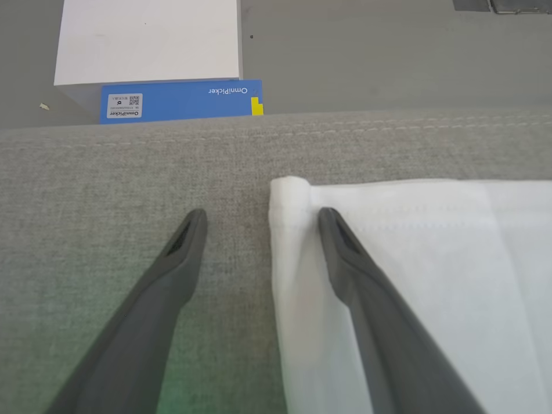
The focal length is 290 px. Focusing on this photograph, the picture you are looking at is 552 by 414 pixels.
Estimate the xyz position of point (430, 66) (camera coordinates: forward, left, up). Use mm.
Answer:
(519, -276, 252)

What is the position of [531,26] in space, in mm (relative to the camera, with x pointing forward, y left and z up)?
(533, -477, 337)

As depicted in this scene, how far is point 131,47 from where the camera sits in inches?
12.65

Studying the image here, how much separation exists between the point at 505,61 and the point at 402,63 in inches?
7.48

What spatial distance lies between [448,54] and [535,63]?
164mm

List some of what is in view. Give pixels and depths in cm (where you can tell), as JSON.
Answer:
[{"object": "rigid white box", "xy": [148, 45], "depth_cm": 32.3}, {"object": "garment", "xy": [462, 277]}]

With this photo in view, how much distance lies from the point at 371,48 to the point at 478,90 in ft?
0.663

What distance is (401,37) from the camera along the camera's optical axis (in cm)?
52.1

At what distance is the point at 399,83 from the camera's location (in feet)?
1.681

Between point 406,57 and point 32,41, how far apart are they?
2.262 ft

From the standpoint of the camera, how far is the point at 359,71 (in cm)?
51.2

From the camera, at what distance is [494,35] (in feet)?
1.736

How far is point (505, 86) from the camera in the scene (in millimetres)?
520

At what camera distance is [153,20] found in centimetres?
33.0

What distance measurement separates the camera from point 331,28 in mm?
516
